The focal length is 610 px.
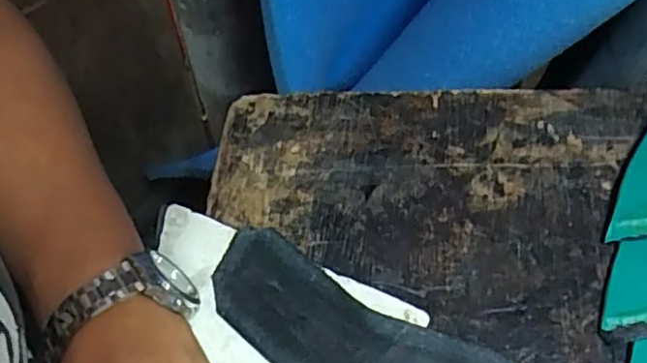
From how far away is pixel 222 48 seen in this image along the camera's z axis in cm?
101.4

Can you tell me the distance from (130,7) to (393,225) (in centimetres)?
72.8

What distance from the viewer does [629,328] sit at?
0.926 ft

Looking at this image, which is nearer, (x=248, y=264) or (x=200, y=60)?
(x=248, y=264)

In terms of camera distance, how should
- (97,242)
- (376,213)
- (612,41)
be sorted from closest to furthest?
(97,242) → (376,213) → (612,41)

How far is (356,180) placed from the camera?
35.1cm

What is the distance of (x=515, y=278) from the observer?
12.09 inches

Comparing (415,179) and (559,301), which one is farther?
(415,179)

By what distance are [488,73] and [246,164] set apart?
0.194 meters

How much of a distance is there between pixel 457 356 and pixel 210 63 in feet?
2.876

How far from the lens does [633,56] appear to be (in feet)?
1.589

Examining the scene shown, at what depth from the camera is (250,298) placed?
0.924 feet

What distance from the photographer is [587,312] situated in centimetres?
29.4

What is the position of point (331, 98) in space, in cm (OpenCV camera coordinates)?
(0.5, -5.2, 38.7)

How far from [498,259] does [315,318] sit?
0.342 ft

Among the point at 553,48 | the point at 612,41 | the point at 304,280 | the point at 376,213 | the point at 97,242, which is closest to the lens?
the point at 97,242

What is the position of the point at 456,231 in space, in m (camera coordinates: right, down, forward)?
(0.070, 0.027, 0.326)

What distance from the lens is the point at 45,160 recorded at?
268 millimetres

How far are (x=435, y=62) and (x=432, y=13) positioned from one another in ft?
0.141

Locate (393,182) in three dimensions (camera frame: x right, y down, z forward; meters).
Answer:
(0.039, 0.001, 0.347)

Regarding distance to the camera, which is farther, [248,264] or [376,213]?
[376,213]

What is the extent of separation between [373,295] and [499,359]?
63mm

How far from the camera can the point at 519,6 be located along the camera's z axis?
399 mm
